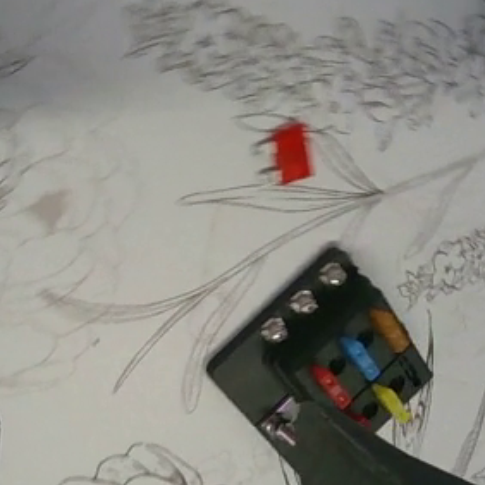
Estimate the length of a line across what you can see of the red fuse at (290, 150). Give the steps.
Physical size ≈ 2.0 cm
Edge pixels: (286, 124), (295, 180)
Apparent size = √((295 - 286)² + (180 - 124)²) = 57 px
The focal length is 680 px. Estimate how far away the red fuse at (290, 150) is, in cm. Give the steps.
Depth = focal length · physical size / apparent size = 680 · 2.0 / 57 = 23.9 cm
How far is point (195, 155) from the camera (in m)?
0.224
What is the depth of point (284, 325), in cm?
25.5
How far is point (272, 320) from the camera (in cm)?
25.4
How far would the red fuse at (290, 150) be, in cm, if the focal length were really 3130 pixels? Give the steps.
Depth = focal length · physical size / apparent size = 3130 · 2.0 / 57 = 109.8 cm
